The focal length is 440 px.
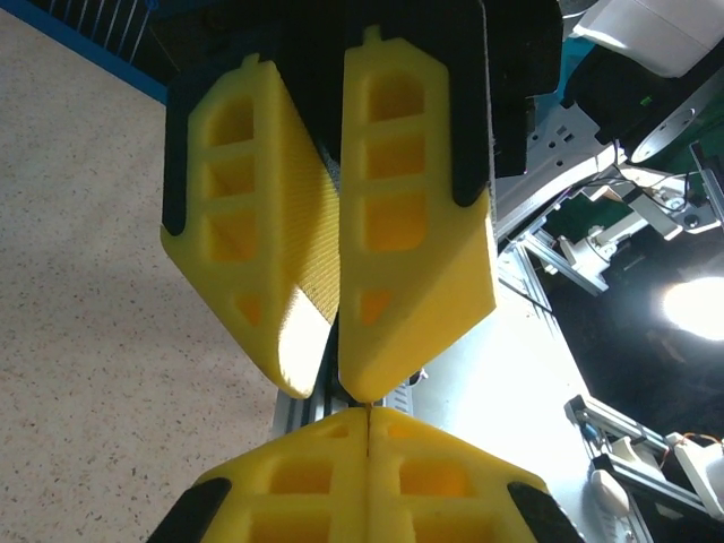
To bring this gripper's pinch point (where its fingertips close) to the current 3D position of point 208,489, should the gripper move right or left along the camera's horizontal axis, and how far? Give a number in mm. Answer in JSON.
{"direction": "left", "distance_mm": 23}

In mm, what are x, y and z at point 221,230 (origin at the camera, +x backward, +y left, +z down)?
(-87, 28, -8)

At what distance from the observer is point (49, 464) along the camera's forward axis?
0.929 feet

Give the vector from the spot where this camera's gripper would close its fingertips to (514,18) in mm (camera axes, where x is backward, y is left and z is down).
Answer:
(-13, -36, -96)

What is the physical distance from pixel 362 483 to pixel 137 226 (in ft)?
1.506

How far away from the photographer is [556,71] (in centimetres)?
11.1

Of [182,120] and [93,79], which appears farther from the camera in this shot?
[93,79]

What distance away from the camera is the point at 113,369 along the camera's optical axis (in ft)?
1.135

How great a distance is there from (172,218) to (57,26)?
70.7 centimetres

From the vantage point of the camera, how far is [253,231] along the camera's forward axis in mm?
86

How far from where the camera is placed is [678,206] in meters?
0.754

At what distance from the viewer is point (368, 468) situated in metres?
0.067

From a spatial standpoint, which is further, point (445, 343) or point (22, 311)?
point (22, 311)

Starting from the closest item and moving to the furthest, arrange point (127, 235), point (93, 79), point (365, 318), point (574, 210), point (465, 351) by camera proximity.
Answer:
point (365, 318)
point (127, 235)
point (93, 79)
point (465, 351)
point (574, 210)

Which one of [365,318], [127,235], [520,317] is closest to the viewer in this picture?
[365,318]

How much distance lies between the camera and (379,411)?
8.7cm

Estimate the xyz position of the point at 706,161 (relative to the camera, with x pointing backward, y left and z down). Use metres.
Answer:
(-0.599, -0.474, -0.151)

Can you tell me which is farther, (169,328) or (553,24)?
(169,328)

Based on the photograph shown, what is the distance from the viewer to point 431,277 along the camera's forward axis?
0.071 meters

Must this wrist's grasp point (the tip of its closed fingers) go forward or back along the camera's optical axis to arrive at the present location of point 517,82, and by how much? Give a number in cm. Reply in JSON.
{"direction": "forward", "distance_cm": 2.1}

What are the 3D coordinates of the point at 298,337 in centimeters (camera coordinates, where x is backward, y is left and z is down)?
(-8.7, 1.3, 1.3)

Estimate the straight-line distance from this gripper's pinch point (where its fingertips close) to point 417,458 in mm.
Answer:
24

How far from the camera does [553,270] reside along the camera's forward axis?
50.56 inches

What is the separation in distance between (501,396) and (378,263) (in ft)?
2.156

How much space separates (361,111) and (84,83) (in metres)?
0.616

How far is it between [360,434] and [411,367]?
0.015 metres
